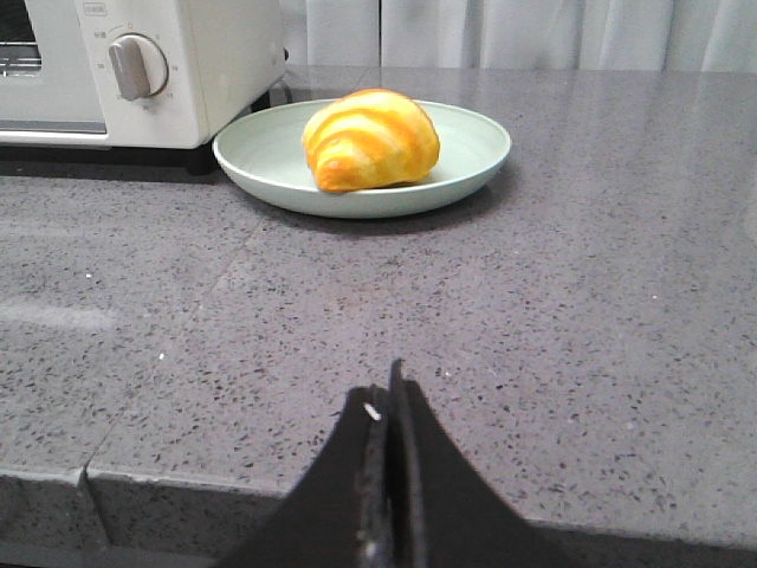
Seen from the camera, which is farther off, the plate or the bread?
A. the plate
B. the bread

A.

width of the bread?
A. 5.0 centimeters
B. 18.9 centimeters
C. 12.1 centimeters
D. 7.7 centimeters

D.

